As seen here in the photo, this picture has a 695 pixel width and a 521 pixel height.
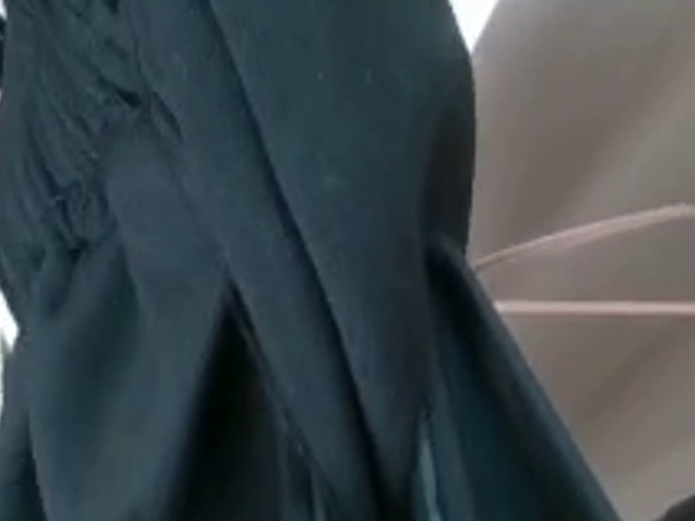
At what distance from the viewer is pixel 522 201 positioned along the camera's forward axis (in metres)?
1.134

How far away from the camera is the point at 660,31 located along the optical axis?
900 mm

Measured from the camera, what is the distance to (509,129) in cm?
104.7

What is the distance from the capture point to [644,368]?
1.088 meters

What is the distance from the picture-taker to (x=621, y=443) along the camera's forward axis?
1.106 m

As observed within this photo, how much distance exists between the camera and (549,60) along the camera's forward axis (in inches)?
38.01

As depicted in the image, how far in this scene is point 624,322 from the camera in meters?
1.082
